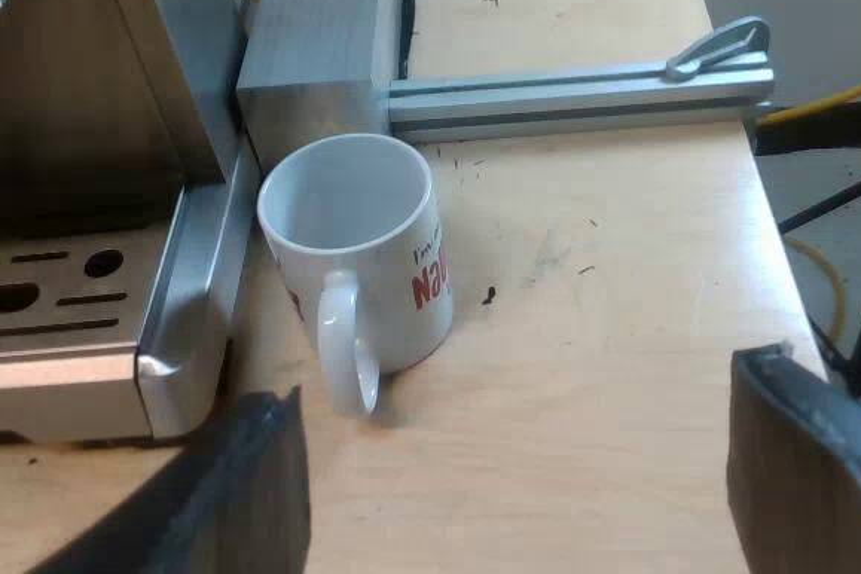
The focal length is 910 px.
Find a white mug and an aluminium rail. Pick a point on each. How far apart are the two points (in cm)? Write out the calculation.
White mug: pixel (363, 262), depth ≈ 40.1 cm
Aluminium rail: pixel (580, 92), depth ≈ 56.1 cm
Gap in the image plane ≈ 15.0 cm
Depth gap = 56.1 − 40.1 = 16.0 cm
Straight-line distance = √(gap in the image plane² + depth gap²) = √(15.0² + 16.0²) = 21.9 cm
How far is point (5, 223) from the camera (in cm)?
47.9
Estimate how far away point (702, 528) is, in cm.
39.4
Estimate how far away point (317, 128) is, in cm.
52.8
